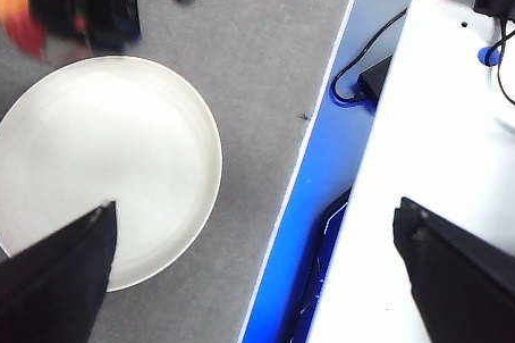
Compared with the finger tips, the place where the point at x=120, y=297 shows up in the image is lower.
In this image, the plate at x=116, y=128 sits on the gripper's left.
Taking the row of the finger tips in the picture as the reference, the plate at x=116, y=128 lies above it.
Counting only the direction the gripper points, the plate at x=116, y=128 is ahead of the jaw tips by 0.312 m.
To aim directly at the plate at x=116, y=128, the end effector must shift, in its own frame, down.
